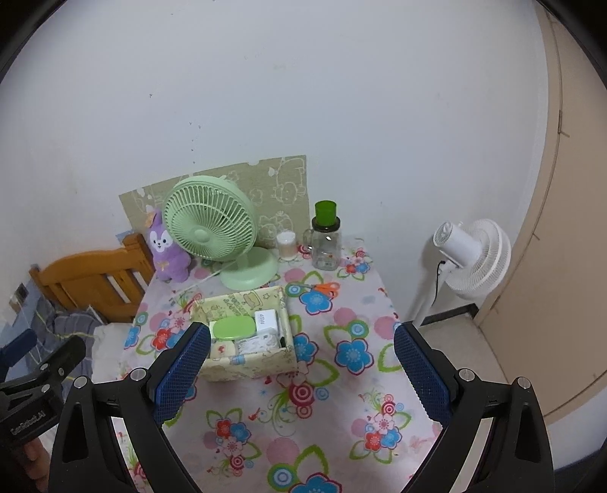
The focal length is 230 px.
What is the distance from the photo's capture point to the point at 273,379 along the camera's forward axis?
41.6 centimetres

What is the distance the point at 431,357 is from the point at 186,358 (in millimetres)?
99

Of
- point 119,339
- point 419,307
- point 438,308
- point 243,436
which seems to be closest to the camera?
point 243,436

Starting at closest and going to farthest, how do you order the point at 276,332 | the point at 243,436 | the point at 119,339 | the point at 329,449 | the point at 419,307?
the point at 329,449, the point at 243,436, the point at 276,332, the point at 119,339, the point at 419,307

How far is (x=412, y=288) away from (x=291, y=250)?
2.056ft

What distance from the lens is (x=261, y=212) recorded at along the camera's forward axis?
0.673 metres

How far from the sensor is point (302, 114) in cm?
50.7

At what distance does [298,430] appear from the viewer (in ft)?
1.091

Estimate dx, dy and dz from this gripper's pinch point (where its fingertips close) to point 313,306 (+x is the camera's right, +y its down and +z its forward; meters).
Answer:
(0.026, 0.076, 0.421)

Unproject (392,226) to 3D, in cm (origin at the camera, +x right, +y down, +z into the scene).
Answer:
(30.9, -11.5, 75.2)

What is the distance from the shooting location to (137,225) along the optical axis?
24.94 inches

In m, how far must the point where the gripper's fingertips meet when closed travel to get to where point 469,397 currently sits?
0.095

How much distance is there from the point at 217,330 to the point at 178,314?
183 millimetres

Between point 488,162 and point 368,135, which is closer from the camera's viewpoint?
point 368,135

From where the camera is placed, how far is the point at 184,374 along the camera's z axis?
0.254ft

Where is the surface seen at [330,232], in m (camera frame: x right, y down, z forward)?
(0.068, -0.066, 0.559)

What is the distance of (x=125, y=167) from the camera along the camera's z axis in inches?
19.86

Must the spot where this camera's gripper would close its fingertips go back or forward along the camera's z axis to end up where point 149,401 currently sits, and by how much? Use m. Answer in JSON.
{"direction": "back", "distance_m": 0.075}

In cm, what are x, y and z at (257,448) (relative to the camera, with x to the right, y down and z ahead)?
(-7.9, 33.2, 30.6)

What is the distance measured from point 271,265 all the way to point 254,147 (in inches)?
12.91

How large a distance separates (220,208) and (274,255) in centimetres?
32.0

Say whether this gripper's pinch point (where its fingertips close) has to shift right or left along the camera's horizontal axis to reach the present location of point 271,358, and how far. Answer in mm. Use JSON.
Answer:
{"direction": "left", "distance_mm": 53}

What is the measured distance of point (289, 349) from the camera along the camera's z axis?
36.7cm

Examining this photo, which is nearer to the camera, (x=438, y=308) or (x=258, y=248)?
(x=258, y=248)

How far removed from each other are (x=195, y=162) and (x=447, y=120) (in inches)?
29.52

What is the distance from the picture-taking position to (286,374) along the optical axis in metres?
0.424

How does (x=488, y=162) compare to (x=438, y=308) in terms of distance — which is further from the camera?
(x=438, y=308)
